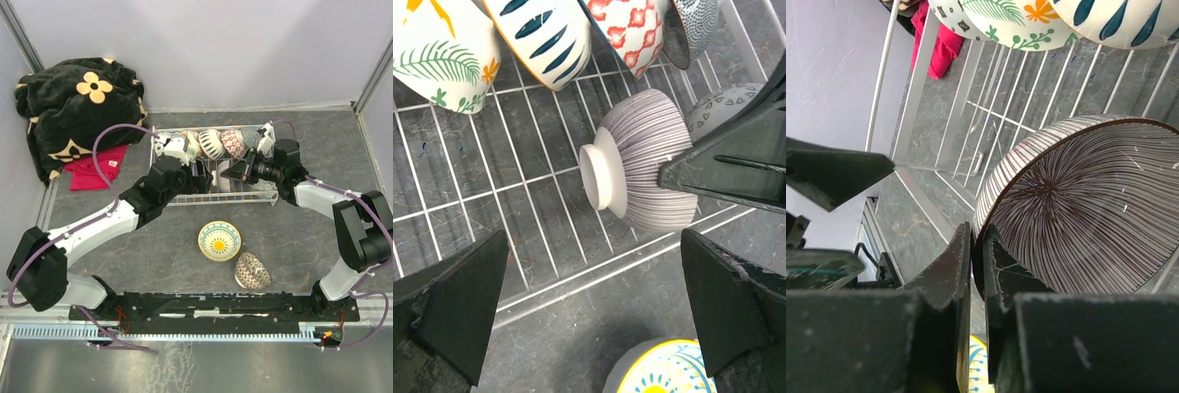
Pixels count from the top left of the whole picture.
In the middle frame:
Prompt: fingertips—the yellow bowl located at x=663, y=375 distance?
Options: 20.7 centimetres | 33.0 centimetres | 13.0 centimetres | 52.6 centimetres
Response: 20.7 centimetres

